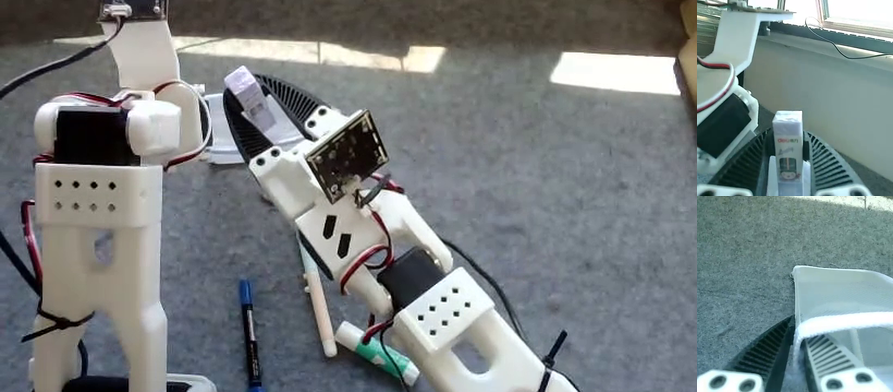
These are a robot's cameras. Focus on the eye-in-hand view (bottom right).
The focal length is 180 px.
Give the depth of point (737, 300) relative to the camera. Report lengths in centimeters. approx. 29.9 cm
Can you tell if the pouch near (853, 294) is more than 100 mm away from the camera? yes
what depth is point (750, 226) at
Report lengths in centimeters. approx. 31.3 cm
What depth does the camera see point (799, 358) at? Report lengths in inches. approx. 4.3 in
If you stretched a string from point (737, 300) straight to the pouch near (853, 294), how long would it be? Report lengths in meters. approx. 0.182 m
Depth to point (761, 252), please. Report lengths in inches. approx. 12.1 in
